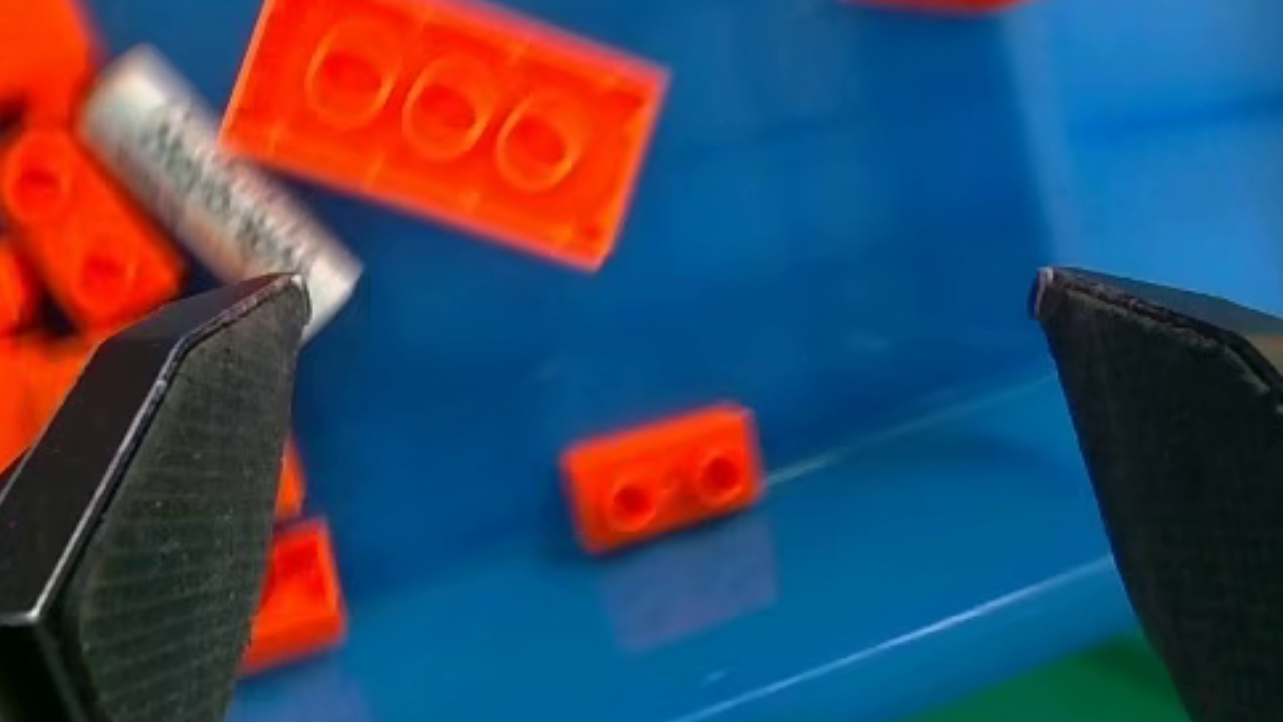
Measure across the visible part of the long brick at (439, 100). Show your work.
Physical size ≈ 6.2 cm
Opposite edges: (252, 38), (641, 168)
Size in the image = √((641 - 252)² + (168 - 38)²) = 410 px
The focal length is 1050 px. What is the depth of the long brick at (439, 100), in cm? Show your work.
Depth = focal length × physical size / size in the image = 1050 × 6.2 / 410 = 15.9 cm
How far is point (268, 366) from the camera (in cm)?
9.3
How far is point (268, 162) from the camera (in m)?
0.155
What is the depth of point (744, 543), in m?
0.163
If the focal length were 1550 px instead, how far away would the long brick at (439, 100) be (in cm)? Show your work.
Depth = focal length × physical size / size in the image = 1550 × 6.2 / 410 = 23.4 cm
